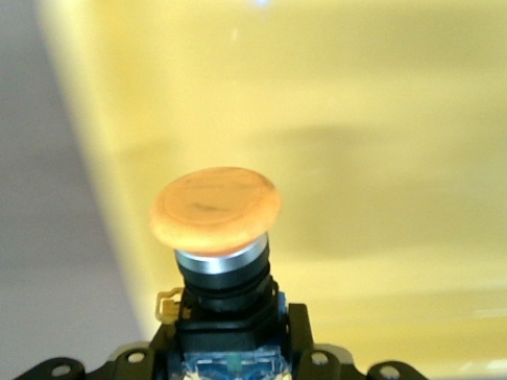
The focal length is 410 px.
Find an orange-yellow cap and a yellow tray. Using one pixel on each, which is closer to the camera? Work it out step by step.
Orange-yellow cap: at (211, 212), depth ≈ 11.8 cm
Yellow tray: at (404, 74), depth ≈ 19.7 cm
Comparison: 11.8 < 19.7
Answer: orange-yellow cap
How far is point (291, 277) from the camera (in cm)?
25.4
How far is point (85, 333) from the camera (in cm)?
27.6
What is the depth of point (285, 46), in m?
0.191
